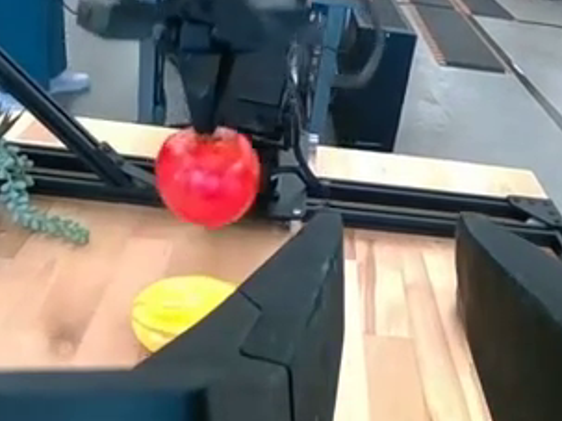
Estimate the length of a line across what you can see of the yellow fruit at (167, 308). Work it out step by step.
Physical size ~ 7.1 cm
Edges: (134, 330), (211, 279)
Apparent size = sqrt((211 - 134)**2 + (330 - 279)**2) = 92 px
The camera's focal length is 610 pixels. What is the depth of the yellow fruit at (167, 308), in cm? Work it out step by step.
Depth = focal length * physical size / apparent size = 610 * 7.1 / 92 = 47.1 cm
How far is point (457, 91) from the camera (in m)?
3.499
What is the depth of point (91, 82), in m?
2.575
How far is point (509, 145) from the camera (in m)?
2.959
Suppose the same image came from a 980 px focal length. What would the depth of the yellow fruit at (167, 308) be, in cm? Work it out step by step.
Depth = focal length * physical size / apparent size = 980 * 7.1 / 92 = 75.6 cm
